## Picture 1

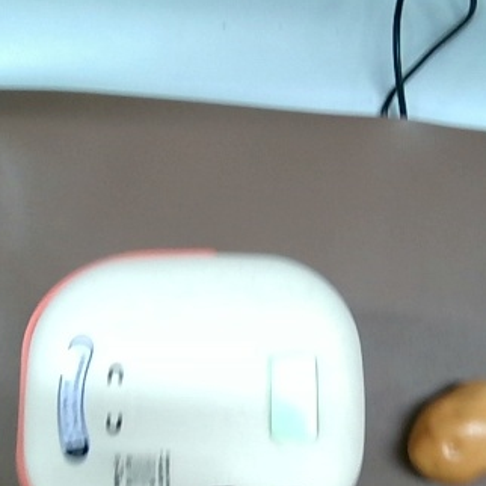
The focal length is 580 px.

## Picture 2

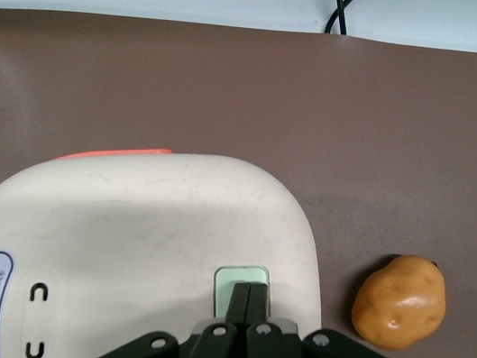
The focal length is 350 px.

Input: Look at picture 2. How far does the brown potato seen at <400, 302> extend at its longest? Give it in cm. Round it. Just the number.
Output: 9
